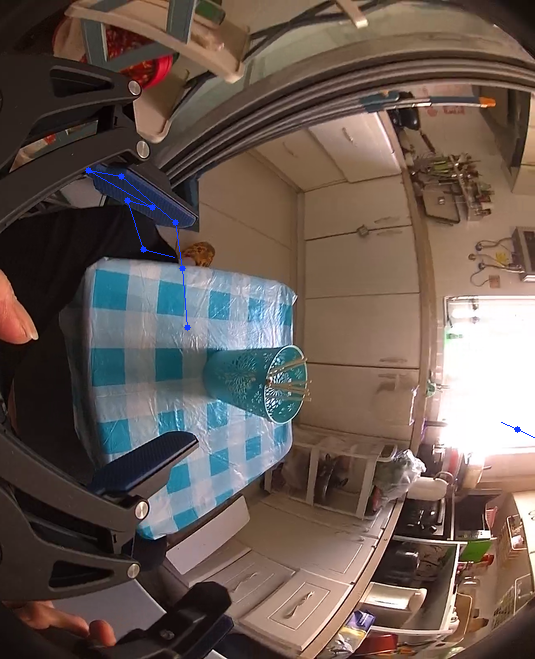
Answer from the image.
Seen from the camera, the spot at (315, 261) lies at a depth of 144.2 cm.
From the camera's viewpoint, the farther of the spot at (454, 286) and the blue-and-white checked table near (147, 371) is the spot at (454, 286).
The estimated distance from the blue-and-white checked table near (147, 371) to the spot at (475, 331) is 186.0 cm.
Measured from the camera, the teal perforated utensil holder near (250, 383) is 38.2 cm away.
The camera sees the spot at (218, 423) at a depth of 49.1 cm.
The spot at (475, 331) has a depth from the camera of 130.0 cm.
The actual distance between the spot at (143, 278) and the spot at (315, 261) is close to 122.4 cm.
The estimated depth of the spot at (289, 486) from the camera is 118.1 cm.
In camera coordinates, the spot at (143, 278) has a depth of 35.9 cm.
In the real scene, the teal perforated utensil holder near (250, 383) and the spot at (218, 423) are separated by 17.3 cm, point to point.
